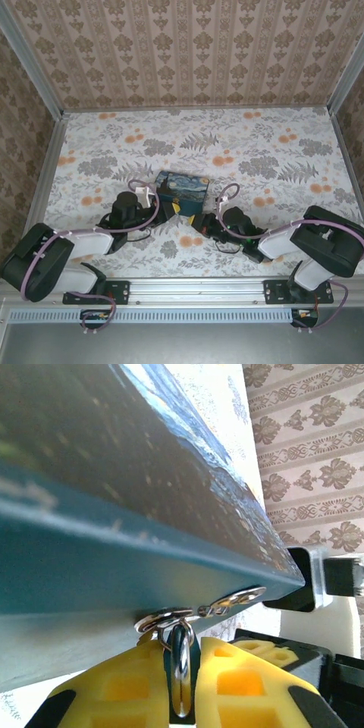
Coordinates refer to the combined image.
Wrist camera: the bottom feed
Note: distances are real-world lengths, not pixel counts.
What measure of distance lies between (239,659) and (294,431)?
0.726m

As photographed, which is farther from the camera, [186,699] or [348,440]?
[348,440]

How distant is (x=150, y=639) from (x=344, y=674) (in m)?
0.135

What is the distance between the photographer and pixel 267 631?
55.1 cm

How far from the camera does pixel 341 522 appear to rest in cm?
66.0

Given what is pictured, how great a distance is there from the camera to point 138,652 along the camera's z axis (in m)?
0.081

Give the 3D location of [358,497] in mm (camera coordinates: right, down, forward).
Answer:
(382, -104, 643)

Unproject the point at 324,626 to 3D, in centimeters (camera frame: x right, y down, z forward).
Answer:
(9.2, 5.2, 19.2)

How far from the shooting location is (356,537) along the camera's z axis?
25.61 inches

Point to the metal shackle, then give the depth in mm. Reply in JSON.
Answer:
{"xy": [182, 662], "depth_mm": 71}

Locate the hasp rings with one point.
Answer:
(198,610)

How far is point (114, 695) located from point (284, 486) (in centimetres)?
71.2

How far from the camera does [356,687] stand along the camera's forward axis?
161 millimetres

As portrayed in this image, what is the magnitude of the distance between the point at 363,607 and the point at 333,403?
45.6cm

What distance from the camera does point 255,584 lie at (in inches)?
3.77

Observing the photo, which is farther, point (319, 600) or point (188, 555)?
point (319, 600)

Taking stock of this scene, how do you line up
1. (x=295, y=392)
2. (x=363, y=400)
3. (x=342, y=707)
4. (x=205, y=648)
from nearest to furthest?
(x=205, y=648)
(x=342, y=707)
(x=363, y=400)
(x=295, y=392)

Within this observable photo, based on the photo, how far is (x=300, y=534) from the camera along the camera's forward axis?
2.297ft

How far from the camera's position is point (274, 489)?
28.30 inches
